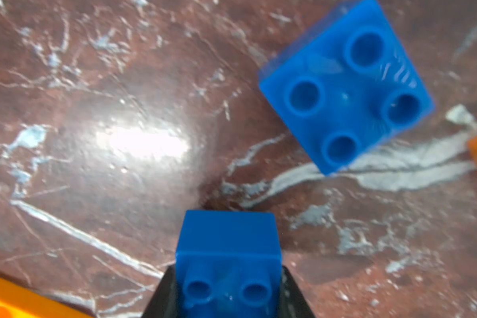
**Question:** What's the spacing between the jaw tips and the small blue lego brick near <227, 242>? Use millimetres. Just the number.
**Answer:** 20

